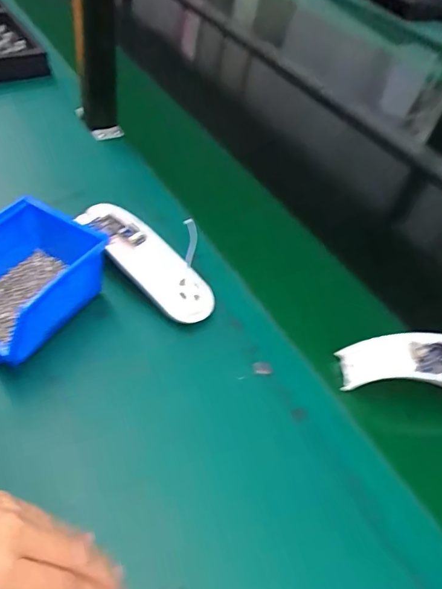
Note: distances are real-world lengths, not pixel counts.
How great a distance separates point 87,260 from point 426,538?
1.134 ft

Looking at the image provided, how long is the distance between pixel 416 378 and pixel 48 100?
0.66 metres

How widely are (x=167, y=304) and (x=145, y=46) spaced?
3.311 feet

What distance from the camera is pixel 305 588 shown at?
32.3cm

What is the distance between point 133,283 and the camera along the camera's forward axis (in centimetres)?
43.7

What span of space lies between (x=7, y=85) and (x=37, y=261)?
43.6 centimetres

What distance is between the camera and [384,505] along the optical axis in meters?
0.34

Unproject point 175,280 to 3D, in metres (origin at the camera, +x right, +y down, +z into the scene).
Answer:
(-0.050, -0.010, 0.438)

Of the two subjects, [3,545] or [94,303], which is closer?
[3,545]

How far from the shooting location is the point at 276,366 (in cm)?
43.0

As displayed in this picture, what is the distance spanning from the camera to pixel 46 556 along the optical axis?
0.684 ft

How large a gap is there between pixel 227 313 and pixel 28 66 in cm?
58.4

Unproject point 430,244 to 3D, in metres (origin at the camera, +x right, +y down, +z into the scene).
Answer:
(0.926, -0.200, 2.234)

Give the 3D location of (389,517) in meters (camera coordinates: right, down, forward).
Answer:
(0.123, 0.172, 0.340)

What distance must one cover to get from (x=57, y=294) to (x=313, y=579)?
30.4cm

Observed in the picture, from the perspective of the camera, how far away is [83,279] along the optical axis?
40.1 cm

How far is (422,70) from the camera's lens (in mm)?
1707

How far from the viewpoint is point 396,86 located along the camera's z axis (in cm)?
183.6

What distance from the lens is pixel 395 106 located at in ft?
6.17
